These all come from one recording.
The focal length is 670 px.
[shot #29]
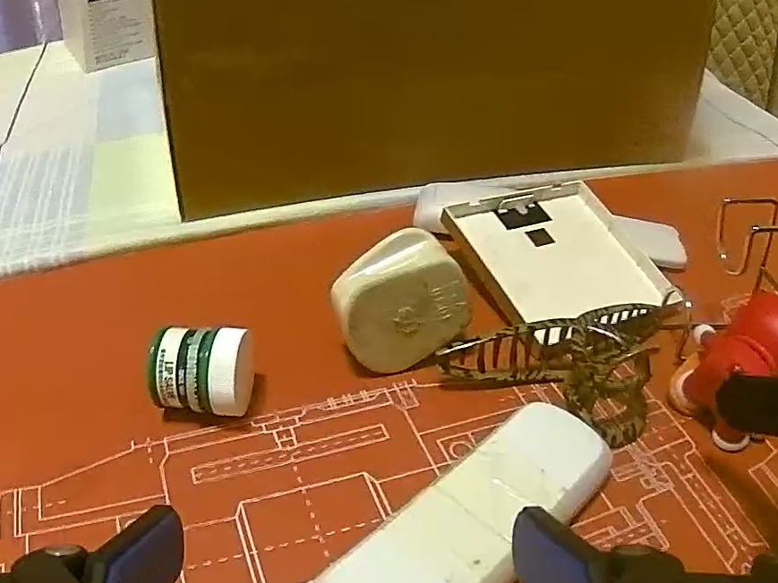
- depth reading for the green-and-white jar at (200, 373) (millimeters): 223
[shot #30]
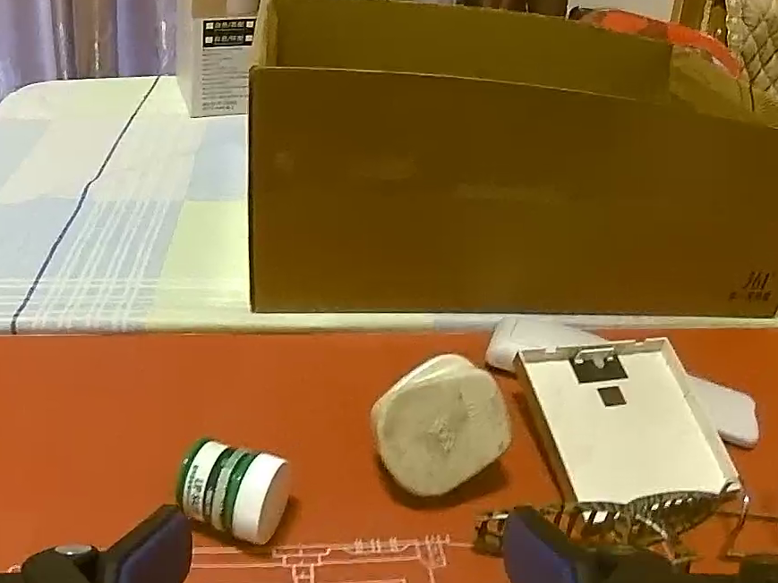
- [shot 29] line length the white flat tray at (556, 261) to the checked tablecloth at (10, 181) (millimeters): 332
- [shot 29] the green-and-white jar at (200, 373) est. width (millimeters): 38
